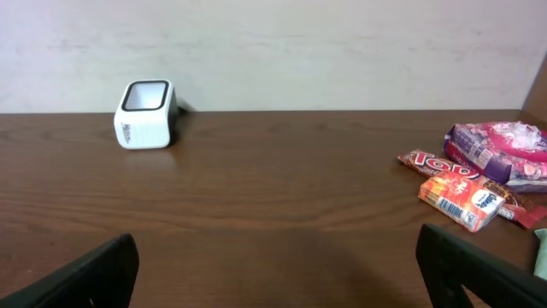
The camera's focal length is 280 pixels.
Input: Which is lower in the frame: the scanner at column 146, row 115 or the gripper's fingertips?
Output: The gripper's fingertips
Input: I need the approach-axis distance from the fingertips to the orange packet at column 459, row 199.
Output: 203 mm
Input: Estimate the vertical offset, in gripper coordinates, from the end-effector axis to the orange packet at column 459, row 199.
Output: Down by 114 mm
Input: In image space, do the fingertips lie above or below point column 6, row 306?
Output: Above
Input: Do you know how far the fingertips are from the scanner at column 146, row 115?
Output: 411 mm
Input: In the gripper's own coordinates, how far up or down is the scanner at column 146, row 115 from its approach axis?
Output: Down by 57 mm
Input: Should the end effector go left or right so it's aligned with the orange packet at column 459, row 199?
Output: Right
